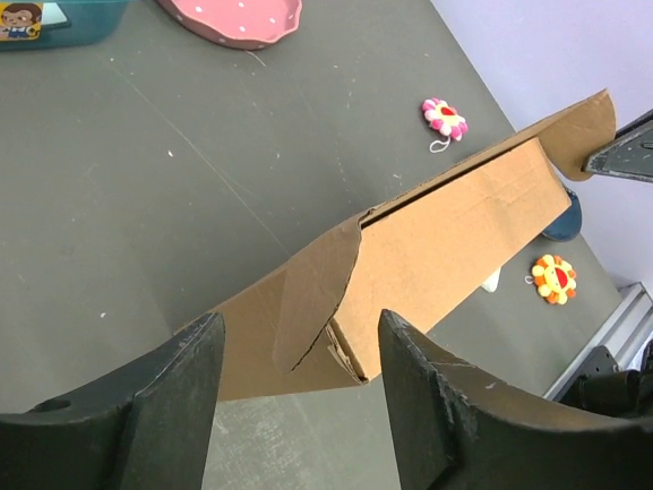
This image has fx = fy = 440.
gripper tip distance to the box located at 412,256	10.1 cm
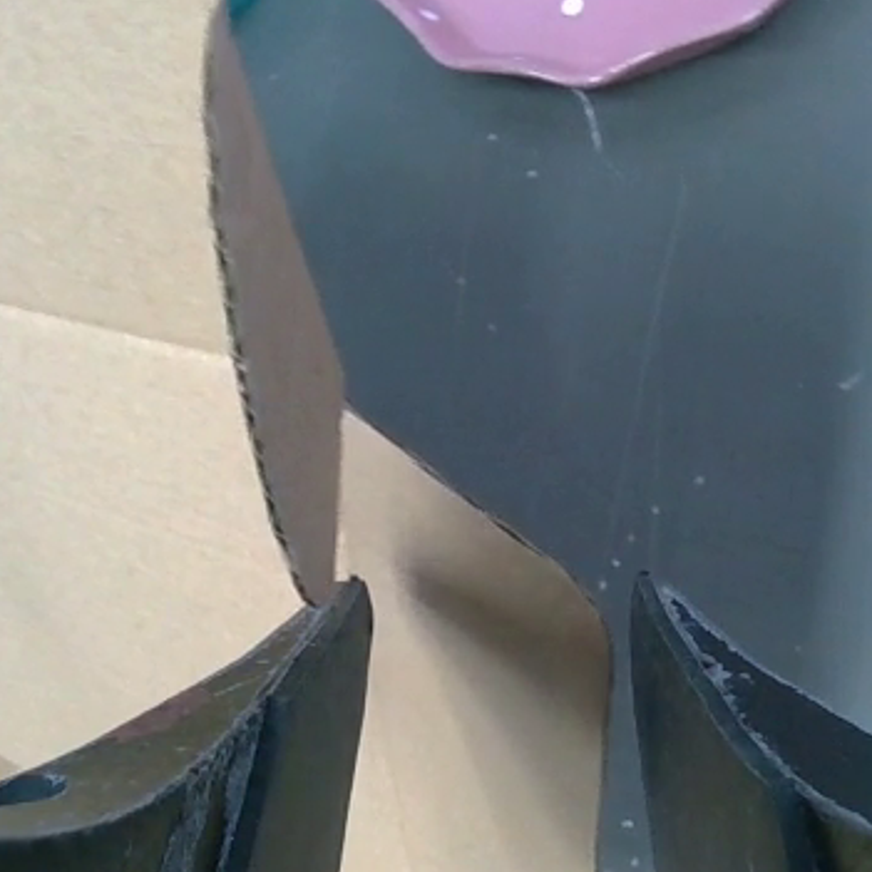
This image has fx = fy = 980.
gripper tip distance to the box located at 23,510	12.3 cm
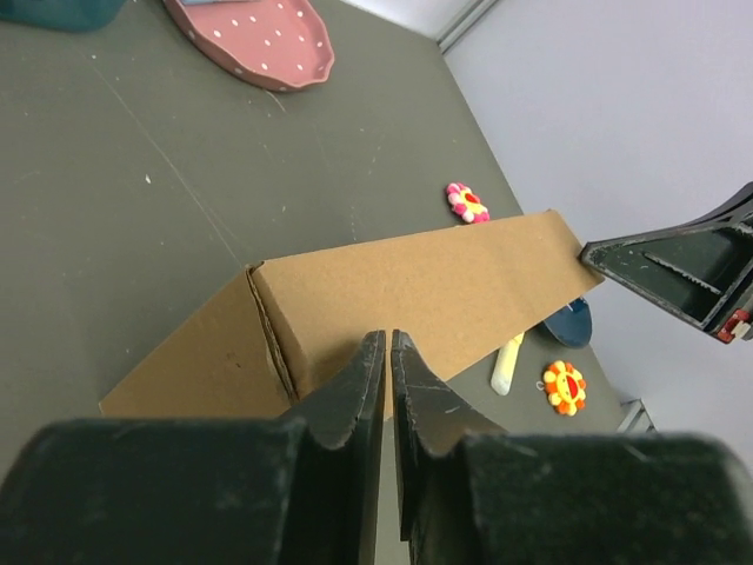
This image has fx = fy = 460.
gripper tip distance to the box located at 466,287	7.0 cm
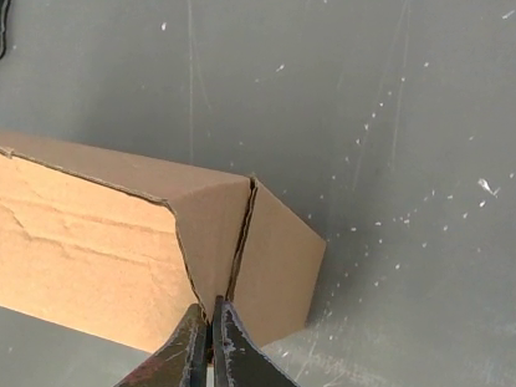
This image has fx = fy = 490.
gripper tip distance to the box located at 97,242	4.6 cm
